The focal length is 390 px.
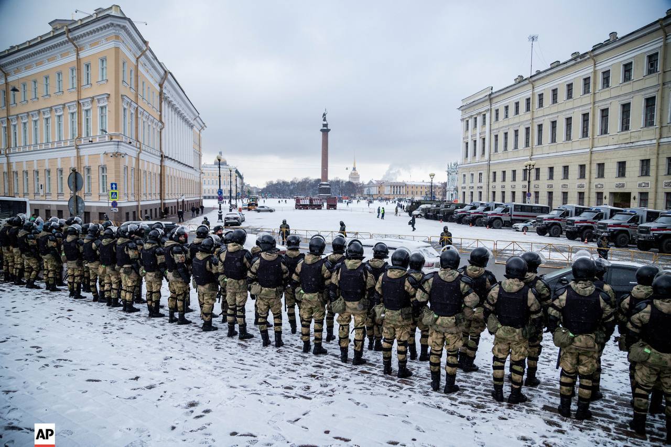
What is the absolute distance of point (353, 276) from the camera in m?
6.11

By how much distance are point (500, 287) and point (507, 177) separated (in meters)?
42.5

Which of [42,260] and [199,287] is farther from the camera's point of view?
[42,260]

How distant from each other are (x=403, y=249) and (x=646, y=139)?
1243 inches

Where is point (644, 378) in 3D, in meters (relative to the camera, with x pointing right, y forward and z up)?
(3.45, 4.31, -1.73)

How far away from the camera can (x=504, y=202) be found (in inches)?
1722

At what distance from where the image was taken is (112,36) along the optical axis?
86.5 ft

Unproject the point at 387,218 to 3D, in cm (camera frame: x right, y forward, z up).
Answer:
(566, 4241, 57)

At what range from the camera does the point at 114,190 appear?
2022 cm

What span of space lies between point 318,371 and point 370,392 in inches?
37.9

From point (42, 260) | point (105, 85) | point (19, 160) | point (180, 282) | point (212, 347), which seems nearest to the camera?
point (212, 347)

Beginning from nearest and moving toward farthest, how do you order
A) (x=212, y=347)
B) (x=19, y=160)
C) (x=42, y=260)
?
(x=212, y=347) < (x=42, y=260) < (x=19, y=160)

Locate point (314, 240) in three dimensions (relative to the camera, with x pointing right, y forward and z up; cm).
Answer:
(-36, 674, -30)

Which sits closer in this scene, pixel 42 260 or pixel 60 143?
pixel 42 260

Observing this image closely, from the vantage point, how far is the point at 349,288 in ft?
20.0

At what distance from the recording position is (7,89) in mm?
28219

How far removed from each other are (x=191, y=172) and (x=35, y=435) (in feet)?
181

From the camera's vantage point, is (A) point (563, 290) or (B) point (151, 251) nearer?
(A) point (563, 290)

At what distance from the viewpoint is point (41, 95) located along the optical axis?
30.2 m

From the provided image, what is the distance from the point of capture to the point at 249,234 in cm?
2245

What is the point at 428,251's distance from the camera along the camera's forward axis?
38.2 ft

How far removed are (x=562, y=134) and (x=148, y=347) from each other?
39834 millimetres

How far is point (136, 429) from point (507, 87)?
48.0 meters
